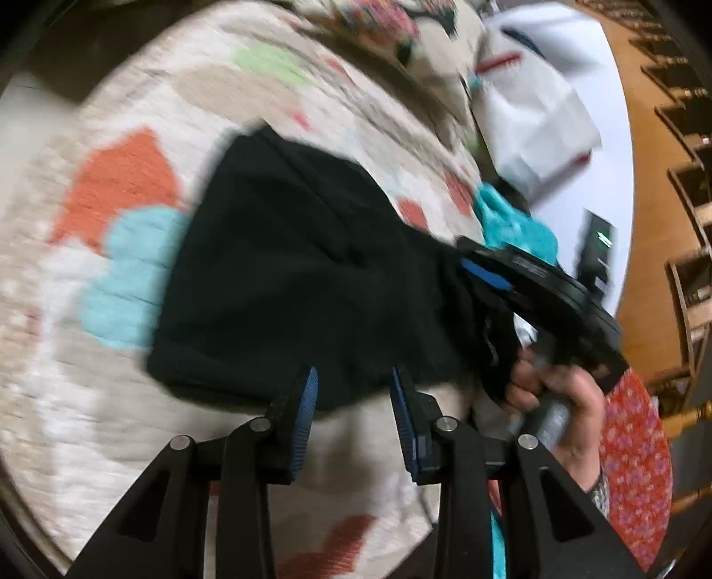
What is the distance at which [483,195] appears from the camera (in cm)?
47.0

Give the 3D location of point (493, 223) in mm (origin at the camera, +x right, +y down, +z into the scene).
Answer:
(274, -150, 479)

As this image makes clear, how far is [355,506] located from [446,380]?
0.517ft

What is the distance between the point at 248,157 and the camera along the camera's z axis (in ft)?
0.53

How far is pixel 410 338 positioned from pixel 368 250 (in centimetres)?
8.3

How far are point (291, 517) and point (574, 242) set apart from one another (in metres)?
0.82

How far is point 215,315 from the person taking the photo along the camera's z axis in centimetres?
13.1

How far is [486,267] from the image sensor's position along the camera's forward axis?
8.62 inches

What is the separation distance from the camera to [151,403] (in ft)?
0.34

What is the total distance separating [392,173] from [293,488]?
0.35m

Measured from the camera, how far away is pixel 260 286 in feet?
0.49

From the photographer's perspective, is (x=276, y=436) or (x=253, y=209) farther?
(x=253, y=209)

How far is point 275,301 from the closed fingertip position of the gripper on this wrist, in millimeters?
64

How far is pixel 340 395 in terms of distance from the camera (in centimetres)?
17.8

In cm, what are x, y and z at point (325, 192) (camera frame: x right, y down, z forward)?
(-2.3, -8.3, 20.0)

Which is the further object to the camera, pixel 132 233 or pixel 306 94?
pixel 306 94

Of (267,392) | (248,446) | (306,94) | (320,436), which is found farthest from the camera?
(306,94)

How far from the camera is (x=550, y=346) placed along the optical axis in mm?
183

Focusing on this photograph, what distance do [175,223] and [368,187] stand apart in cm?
17.6

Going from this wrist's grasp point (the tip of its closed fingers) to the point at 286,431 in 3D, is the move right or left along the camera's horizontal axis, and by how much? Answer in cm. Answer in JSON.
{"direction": "left", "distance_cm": 2.0}

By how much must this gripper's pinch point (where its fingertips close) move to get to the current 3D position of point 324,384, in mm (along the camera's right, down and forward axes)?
(-20, 20, 40)

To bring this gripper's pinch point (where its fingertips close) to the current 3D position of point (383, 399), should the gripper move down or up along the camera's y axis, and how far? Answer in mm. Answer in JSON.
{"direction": "down", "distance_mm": 47}

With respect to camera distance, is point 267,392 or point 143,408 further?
point 267,392

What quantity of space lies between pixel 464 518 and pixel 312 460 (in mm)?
137

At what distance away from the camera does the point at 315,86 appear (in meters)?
0.25

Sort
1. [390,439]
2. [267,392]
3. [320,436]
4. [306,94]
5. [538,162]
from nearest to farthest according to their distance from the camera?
[267,392], [320,436], [390,439], [306,94], [538,162]

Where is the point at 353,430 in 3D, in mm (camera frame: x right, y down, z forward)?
(-1, 96, 184)
